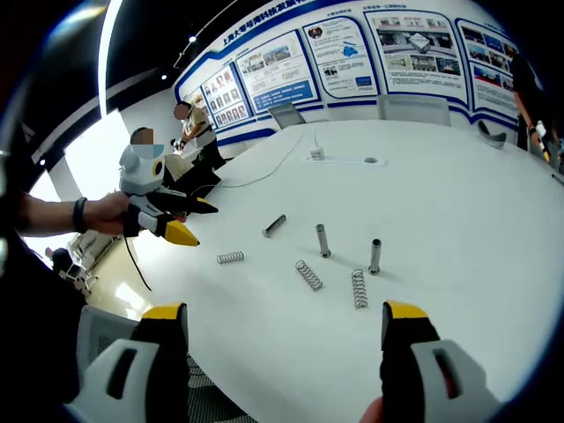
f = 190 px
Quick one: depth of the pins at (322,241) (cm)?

~25.3 centimeters

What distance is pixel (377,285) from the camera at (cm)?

~20.8 centimeters

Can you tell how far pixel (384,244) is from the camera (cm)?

~25.2 centimeters

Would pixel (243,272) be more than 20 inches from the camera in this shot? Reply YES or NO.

NO

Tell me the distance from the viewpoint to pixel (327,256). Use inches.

~10.7 inches

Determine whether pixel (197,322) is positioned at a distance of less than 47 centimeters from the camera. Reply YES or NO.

YES

